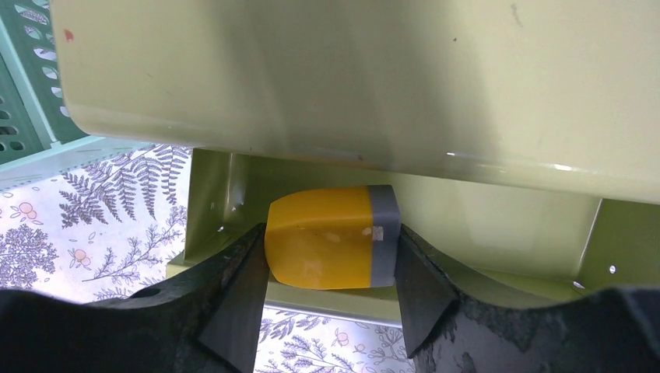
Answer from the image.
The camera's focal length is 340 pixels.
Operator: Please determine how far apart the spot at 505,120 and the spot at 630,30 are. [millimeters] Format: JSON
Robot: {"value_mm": 39}
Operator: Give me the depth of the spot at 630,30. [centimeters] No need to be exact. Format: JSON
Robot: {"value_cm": 9}
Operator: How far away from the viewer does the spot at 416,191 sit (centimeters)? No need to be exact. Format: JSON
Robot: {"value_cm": 21}
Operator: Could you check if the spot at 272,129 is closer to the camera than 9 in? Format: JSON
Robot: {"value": true}
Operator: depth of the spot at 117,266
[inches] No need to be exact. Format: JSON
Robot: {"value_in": 12}
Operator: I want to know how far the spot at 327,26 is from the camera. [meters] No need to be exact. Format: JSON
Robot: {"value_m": 0.09}
